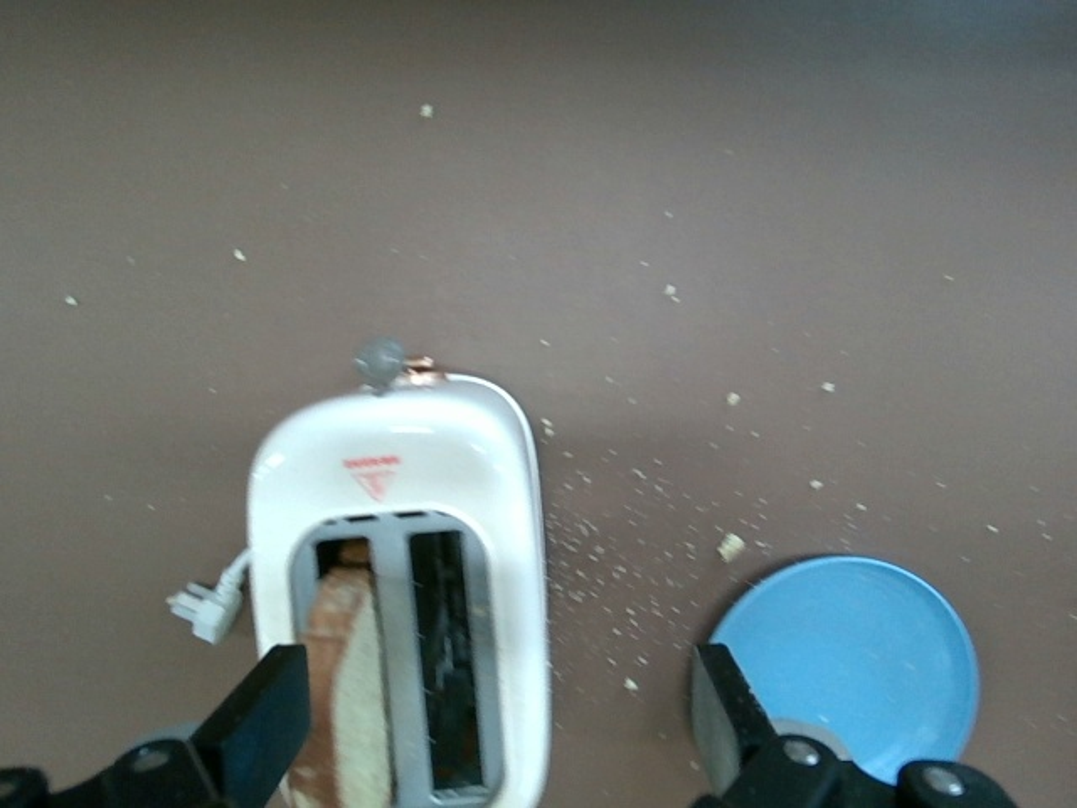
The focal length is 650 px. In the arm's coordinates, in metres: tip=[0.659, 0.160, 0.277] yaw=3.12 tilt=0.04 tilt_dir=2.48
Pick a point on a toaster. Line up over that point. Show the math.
Toaster: pixel (404, 473)
Spot straight below the gripper: (513, 519)
Error right in the picture ≈ -0.047 m
Error up in the picture ≈ 0.023 m
Picture right, in the arm's axes = (cos(yaw), sin(yaw)) = (cos(3.12), sin(3.12)) = (-1.000, 0.022)
Picture up, in the arm's axes = (-sin(yaw), cos(yaw)) = (-0.022, -1.000)
Move = error right × picture right + error up × picture up = -0.047 × (-1.000, 0.022) + 0.023 × (-0.022, -1.000) = (0.046, -0.024) m
Target = tip + move = (0.659, 0.160) + (0.046, -0.024) = (0.705, 0.136) m
Distance to move = √(0.046² + (-0.024)²) = 0.052 m
Already lined up (within 0.02 m)? 0.052 ≥ 0.02, so no
